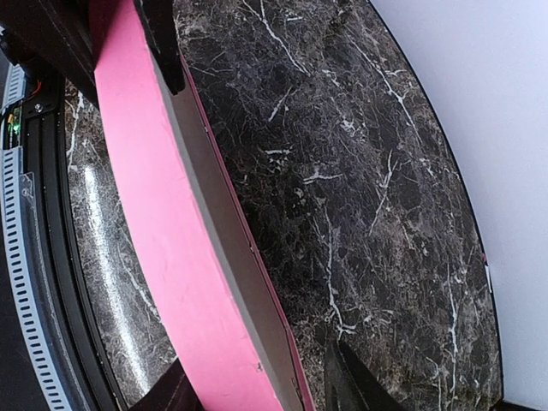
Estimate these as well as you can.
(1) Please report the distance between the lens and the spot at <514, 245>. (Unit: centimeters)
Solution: 44.5
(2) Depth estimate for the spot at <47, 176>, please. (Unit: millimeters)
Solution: 351
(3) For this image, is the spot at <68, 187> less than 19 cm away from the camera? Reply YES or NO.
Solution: NO
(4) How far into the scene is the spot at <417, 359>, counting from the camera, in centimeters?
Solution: 41.8
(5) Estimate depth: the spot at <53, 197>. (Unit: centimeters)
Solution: 34.8
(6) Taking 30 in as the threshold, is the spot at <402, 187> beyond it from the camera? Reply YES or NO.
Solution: NO
